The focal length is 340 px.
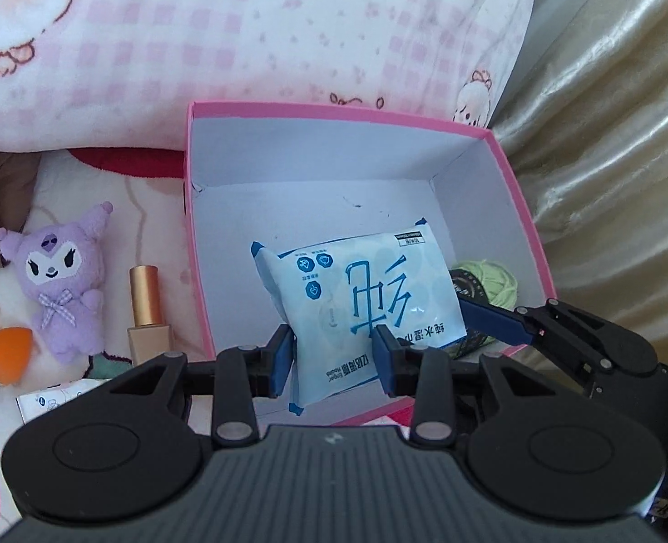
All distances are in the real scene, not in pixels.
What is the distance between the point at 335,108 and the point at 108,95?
16.2cm

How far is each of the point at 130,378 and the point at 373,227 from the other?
0.285 m

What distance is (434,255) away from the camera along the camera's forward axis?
18.4cm

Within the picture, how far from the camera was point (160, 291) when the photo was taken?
0.241 metres

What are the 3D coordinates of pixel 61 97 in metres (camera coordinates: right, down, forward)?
(-0.173, -0.107, 0.139)

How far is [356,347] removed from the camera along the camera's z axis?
0.479 ft

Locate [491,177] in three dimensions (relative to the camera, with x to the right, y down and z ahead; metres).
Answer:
(0.160, -0.093, 0.309)

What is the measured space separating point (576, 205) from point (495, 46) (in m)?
0.349

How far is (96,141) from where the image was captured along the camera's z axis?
19.1 centimetres

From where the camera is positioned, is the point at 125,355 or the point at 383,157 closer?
the point at 125,355

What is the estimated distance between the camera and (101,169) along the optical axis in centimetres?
23.5

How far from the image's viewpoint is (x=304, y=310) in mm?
139

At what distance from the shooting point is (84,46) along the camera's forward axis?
12.8cm

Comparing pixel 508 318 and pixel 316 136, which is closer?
pixel 508 318

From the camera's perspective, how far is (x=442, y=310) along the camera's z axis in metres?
0.179

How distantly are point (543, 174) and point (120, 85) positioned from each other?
0.628 m

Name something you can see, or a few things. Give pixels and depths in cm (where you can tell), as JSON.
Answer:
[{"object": "gold curtain", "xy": [609, 132], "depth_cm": 38.1}, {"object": "purple plush", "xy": [60, 278], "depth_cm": 17.8}, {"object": "orange sponge", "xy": [6, 350]}, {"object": "green yarn ball", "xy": [492, 282], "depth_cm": 28.3}, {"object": "gold-capped foundation bottle", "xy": [146, 314], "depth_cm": 21.7}, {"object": "pink box", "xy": [496, 150], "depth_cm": 29.6}]

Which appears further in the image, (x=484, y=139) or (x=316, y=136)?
(x=484, y=139)
